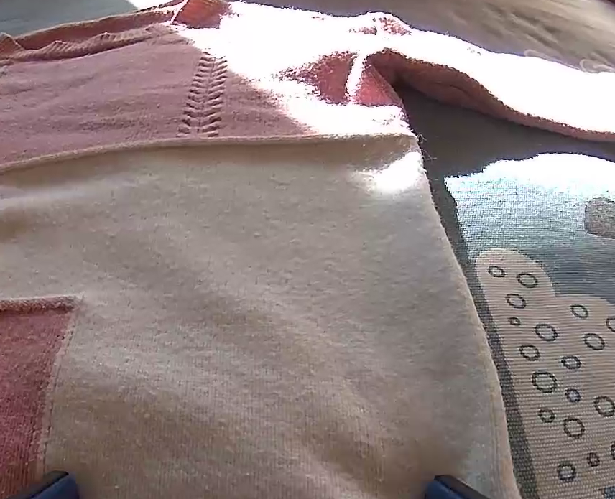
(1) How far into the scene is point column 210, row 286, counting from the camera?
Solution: 18.9 centimetres
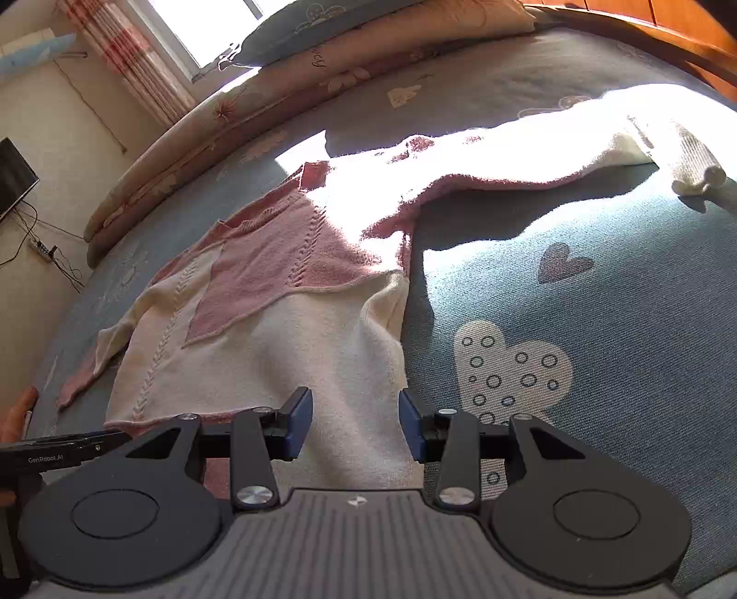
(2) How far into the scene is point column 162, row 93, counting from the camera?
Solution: 189.9 centimetres
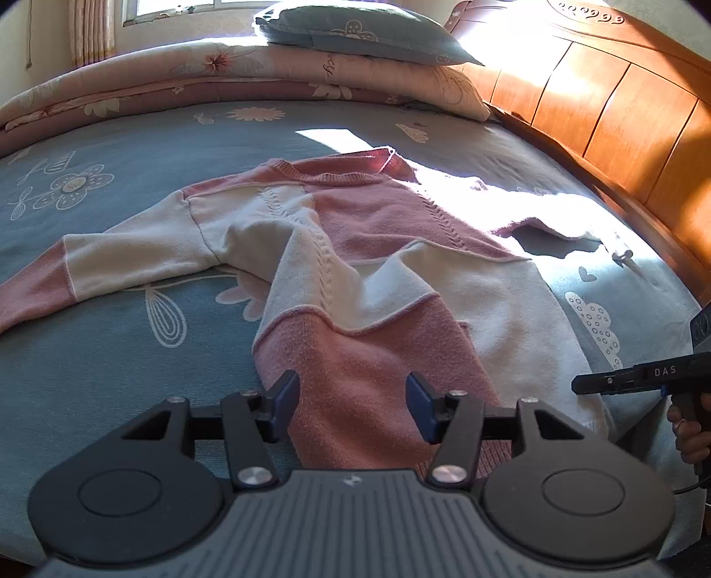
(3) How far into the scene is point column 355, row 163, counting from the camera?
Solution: 51.8 centimetres
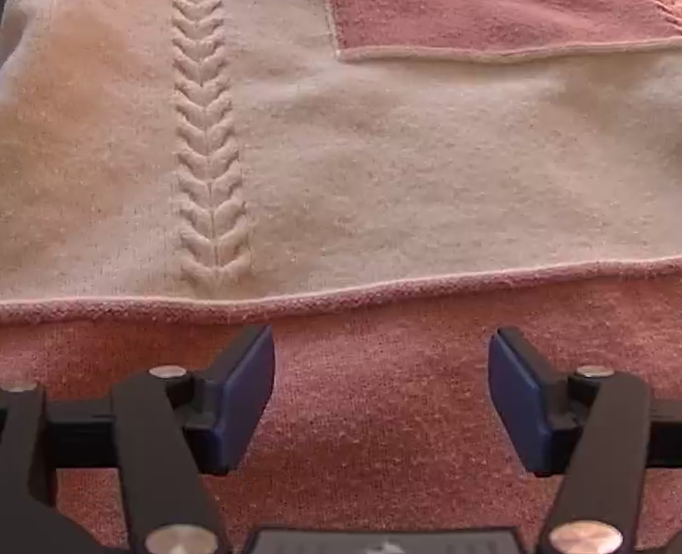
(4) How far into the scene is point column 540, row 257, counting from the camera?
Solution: 22.2 centimetres
